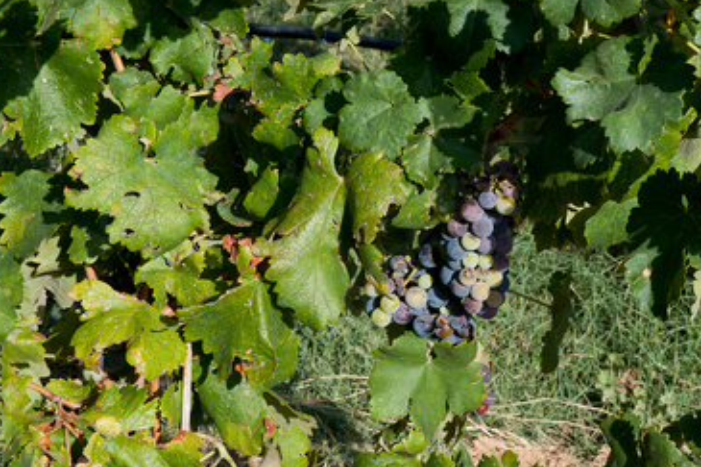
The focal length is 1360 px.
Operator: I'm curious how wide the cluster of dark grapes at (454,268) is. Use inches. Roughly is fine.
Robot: 3 inches
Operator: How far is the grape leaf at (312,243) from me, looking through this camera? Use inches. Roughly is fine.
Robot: 38 inches
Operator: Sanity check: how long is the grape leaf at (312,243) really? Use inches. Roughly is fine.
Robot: 5 inches
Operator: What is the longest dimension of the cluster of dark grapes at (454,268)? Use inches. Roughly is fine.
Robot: 6 inches
